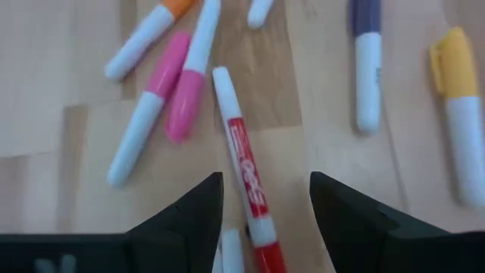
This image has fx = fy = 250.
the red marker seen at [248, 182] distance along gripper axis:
0.6 cm
